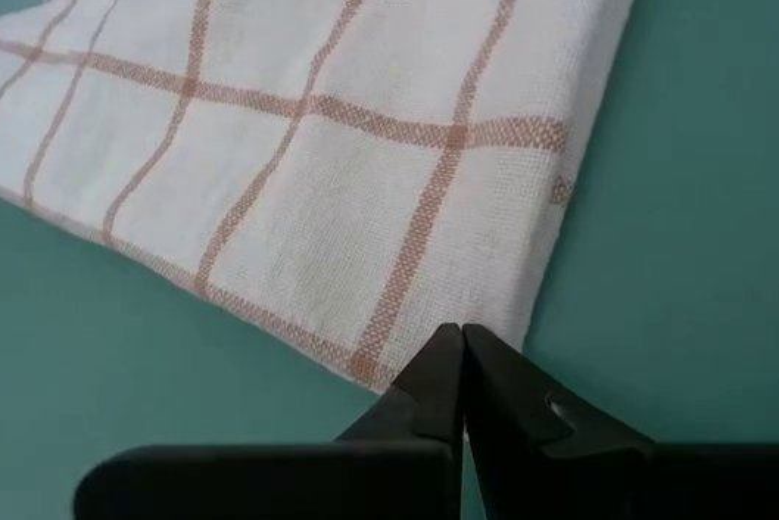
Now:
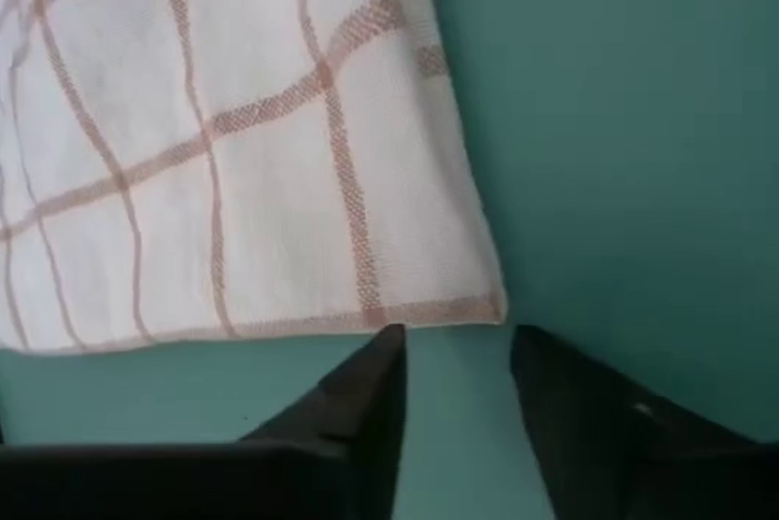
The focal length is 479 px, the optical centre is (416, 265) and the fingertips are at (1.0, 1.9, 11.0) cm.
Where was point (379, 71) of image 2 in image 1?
[517, 174]
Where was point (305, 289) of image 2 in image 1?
[310, 298]
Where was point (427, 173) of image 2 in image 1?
[507, 285]
